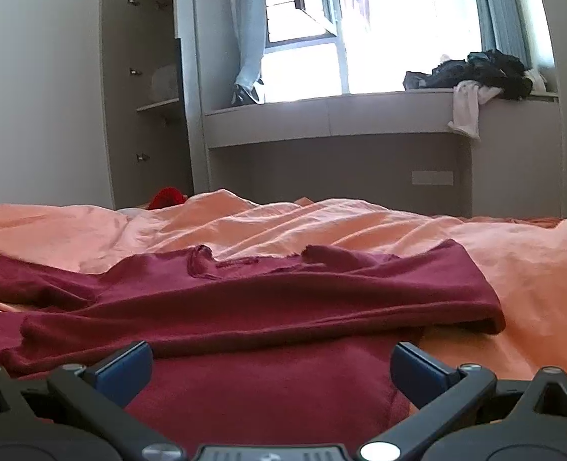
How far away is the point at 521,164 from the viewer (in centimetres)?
141.7

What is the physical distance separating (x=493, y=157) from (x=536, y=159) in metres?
0.217

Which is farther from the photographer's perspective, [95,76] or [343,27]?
[343,27]

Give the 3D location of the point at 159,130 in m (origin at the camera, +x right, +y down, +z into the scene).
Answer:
(-0.814, -0.670, 2.298)

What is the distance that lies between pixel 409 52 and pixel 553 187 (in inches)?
52.55

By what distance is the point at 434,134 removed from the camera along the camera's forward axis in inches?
78.86

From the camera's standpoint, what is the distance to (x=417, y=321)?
201mm

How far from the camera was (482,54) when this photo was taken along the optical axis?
4.793 feet

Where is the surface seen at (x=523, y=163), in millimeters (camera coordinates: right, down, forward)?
(1088, -321, 1413)

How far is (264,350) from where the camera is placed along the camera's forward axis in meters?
0.193

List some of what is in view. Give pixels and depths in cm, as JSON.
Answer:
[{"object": "open wardrobe", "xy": [147, 97], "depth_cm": 217.6}, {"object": "orange bedsheet", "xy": [544, 268], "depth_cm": 26.6}]

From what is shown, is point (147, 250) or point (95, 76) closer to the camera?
point (147, 250)

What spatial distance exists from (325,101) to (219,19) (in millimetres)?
953

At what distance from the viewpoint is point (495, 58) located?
1.400 m

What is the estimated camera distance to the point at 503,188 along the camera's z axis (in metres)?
1.478

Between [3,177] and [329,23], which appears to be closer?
[3,177]

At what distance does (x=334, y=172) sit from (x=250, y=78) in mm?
770

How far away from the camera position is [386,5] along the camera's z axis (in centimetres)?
220.4
